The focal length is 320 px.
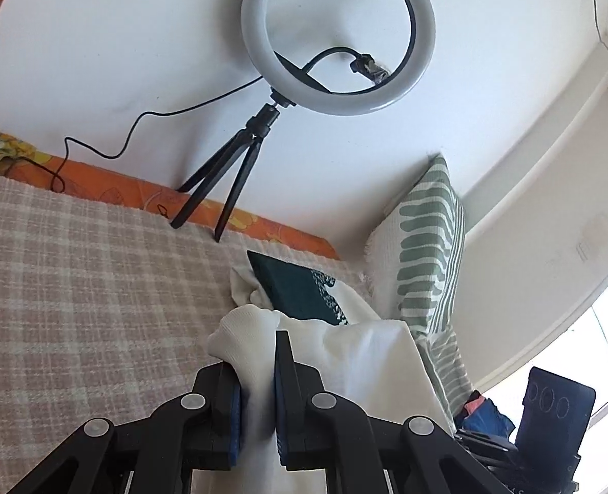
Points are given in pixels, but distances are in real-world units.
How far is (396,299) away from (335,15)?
680mm

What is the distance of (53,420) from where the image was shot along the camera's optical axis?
0.455ft

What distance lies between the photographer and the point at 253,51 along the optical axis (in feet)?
1.025

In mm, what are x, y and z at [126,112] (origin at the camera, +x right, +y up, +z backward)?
(-215, 173, -322)

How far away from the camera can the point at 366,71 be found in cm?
39.1

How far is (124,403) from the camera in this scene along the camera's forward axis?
0.193 m

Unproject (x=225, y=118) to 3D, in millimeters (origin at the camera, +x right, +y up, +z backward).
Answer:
(-108, 185, -415)

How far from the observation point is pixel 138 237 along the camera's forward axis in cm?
32.8

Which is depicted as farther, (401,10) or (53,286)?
(401,10)

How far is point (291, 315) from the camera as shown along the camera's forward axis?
1.128 ft

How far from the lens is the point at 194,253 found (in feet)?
1.266

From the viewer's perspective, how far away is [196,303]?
33.1 cm

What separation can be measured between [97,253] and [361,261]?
72.0cm

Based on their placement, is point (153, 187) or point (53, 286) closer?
point (53, 286)

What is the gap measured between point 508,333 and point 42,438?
1.729 m

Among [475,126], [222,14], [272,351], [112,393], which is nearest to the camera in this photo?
[272,351]

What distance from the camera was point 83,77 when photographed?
0.252 metres

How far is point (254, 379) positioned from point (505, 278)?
1.623 meters

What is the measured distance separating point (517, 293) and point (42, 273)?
1717mm

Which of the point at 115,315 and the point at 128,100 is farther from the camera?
the point at 128,100

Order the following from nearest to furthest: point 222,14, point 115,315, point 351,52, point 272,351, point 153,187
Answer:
point 272,351, point 115,315, point 222,14, point 351,52, point 153,187

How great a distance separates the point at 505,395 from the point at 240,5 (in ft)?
6.624

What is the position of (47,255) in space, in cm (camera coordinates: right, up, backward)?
(-23.1, -0.6, -21.7)
